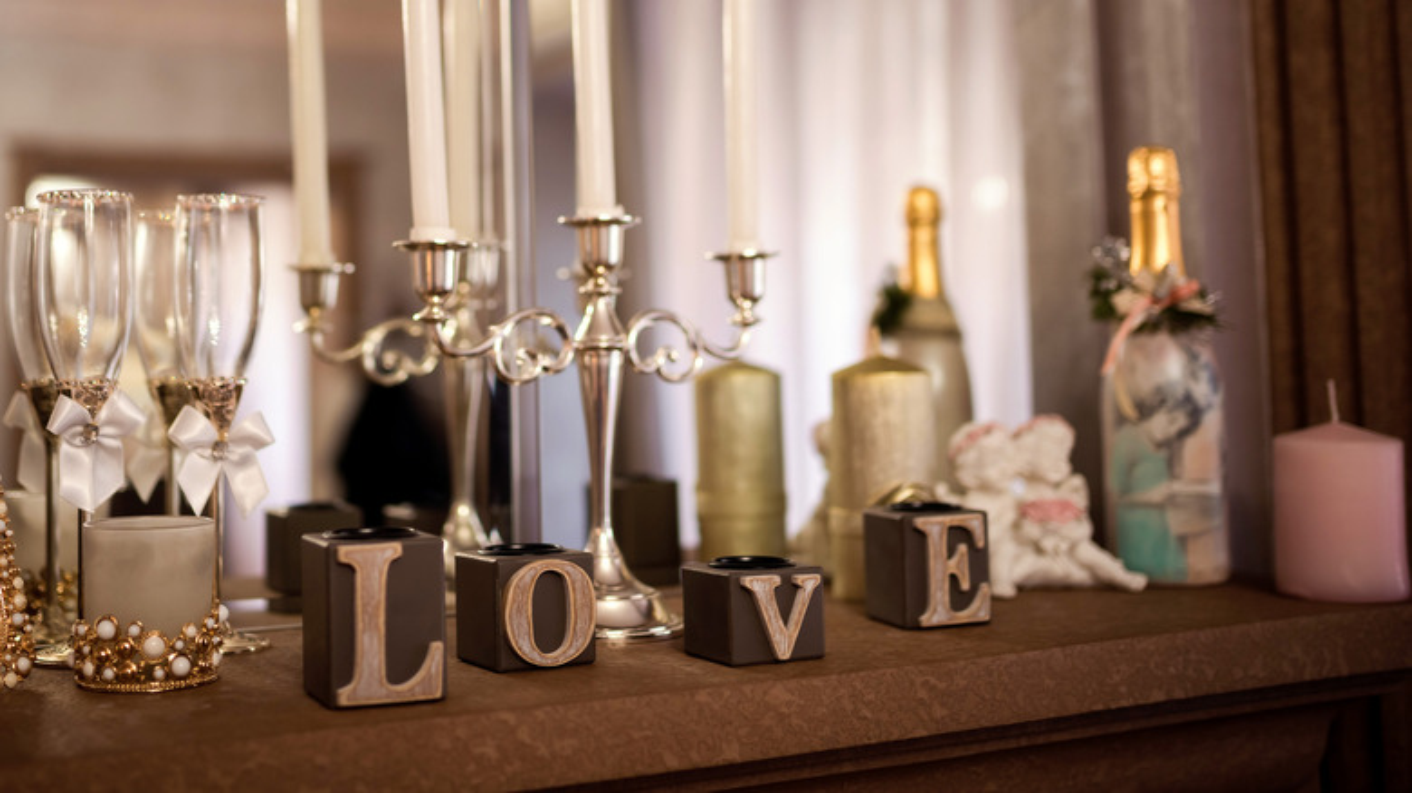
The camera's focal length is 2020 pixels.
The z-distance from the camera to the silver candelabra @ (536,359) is 49 in.
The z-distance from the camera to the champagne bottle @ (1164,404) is 54 in.
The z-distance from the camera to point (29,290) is 45 in.
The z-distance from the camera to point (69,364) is 45 in.
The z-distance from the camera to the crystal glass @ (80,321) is 45 in.
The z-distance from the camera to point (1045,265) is 65 in.
